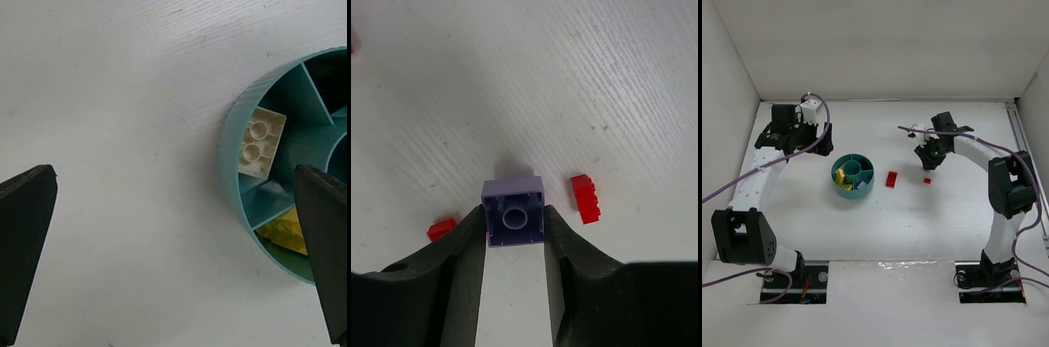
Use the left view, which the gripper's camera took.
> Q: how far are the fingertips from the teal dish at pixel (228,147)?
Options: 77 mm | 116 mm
116 mm
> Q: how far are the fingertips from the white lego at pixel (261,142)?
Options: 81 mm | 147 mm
147 mm
